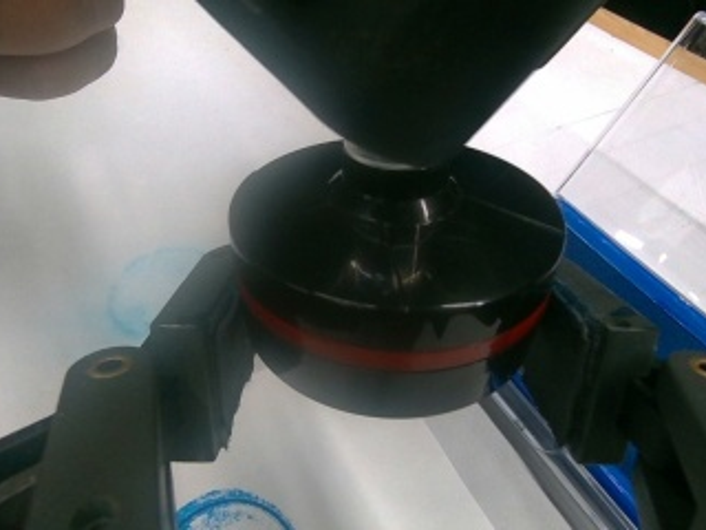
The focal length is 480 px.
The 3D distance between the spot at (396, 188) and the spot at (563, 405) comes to 4.4 centimeters.
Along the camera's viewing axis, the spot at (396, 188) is 7.3 centimeters out.
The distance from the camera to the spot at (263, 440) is 14.9 centimeters.
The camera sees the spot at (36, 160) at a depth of 22.5 centimeters.
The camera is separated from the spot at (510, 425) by 15.9 centimeters.
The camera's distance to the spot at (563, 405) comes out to 7.9 centimeters.
